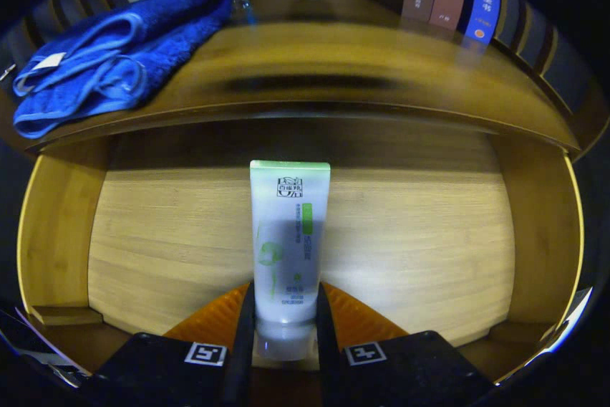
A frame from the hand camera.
the cleanser tube how wide
[A] 2.0 inches [B] 1.3 inches
[B]
distance from the cleanser tube seen at (290, 183) to the blue towel seen at (127, 66)?
[A] 22.1 inches [B] 7.4 inches [C] 12.8 inches [D] 4.3 inches
[D]
What depth does the camera see the cleanser tube at?
[A] 2.1 inches [B] 4.2 inches
[B]
Depth of the blue towel from the viewer?
[A] 15.1 inches [B] 8.8 inches [C] 5.2 inches [D] 3.1 inches
[D]
